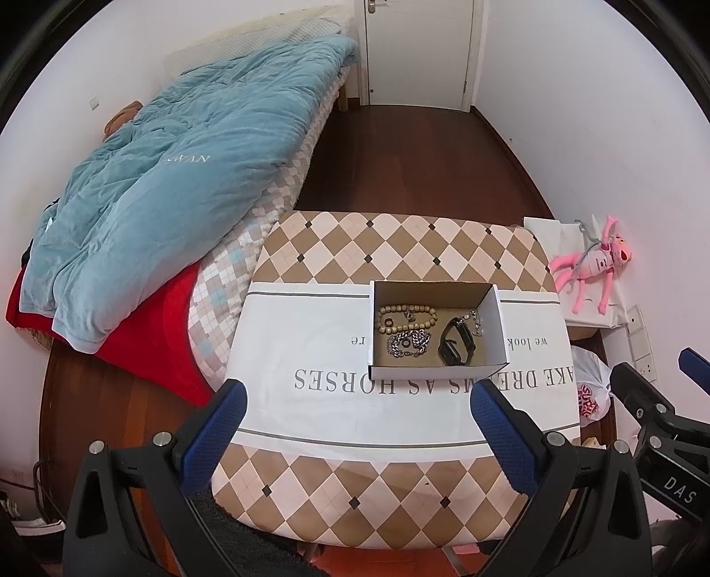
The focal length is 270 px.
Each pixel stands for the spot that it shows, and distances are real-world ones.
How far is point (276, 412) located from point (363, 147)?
1.563m

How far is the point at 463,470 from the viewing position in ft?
0.980

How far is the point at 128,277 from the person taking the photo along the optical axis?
12.47 inches

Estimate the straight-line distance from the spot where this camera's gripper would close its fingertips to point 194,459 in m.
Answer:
0.085

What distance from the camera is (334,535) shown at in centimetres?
26.2

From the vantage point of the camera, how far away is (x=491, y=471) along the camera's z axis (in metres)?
0.292

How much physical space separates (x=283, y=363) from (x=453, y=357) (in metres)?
0.244

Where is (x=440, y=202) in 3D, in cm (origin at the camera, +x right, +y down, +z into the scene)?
(39.9, -47.4, 119.8)

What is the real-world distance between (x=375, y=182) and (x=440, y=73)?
52.71 inches

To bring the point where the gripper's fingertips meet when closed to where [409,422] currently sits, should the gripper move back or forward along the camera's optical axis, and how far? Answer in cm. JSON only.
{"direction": "forward", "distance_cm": 20.9}

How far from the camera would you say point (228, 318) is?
427 millimetres

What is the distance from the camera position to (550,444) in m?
0.060

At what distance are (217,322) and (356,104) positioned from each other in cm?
220.5

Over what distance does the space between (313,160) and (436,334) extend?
138.1 cm

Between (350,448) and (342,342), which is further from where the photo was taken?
(342,342)

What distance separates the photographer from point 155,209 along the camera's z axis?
0.347 m

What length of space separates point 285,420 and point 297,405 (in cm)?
2.9

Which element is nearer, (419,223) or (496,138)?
(419,223)

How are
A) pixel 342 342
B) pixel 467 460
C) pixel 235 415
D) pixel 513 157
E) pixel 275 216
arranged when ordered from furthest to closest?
pixel 513 157 → pixel 275 216 → pixel 342 342 → pixel 467 460 → pixel 235 415

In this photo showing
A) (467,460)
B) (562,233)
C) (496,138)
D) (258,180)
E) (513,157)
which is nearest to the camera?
(467,460)

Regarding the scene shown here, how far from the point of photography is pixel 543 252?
1.547 ft

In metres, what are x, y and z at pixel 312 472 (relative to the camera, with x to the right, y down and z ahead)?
(-0.060, 0.228, 0.310)

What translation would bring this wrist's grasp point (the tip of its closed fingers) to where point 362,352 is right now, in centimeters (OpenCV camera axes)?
(0.8, 3.9, 26.2)

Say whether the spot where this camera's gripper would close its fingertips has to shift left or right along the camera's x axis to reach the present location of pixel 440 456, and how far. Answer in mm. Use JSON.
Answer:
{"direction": "right", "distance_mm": 113}

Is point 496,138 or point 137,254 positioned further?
point 496,138

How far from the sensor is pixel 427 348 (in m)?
0.389

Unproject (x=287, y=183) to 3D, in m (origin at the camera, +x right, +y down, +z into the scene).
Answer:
(-0.172, -0.292, 0.615)
